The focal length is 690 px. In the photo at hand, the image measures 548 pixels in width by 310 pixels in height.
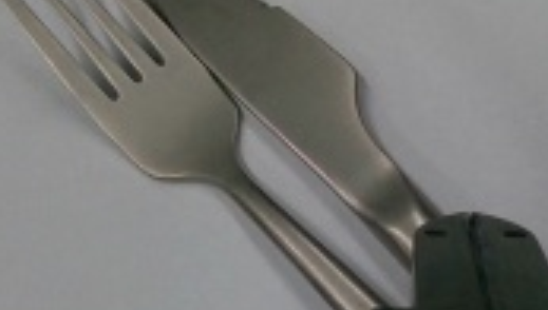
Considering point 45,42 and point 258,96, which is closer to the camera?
point 258,96

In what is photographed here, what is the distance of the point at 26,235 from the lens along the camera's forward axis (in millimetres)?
139

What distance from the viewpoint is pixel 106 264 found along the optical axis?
0.132 meters

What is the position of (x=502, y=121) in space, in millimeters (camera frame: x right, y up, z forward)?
(43, 6, 126)

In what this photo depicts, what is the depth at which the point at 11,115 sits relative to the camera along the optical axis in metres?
0.154

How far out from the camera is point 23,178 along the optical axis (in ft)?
0.478

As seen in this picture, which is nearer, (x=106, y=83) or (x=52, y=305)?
(x=52, y=305)

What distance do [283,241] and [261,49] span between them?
0.043m

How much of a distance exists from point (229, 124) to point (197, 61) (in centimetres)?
1.8

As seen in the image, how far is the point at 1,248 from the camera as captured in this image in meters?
0.139

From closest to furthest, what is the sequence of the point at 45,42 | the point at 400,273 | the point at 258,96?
the point at 400,273 → the point at 258,96 → the point at 45,42

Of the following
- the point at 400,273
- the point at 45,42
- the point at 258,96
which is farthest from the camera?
the point at 45,42

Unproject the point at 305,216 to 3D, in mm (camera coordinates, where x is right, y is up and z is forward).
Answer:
(6, -11, 126)

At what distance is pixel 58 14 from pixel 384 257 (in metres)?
0.094

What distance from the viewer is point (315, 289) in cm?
11.9

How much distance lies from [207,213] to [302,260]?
0.021m

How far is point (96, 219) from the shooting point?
137 millimetres

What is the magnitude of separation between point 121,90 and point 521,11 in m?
0.083

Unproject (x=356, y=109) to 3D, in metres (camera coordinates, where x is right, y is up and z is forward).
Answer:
(0.016, 0.009, 0.133)

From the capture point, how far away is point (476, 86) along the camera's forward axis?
5.18 inches

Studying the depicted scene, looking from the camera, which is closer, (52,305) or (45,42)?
(52,305)

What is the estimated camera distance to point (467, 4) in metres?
0.142

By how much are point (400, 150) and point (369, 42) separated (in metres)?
0.026
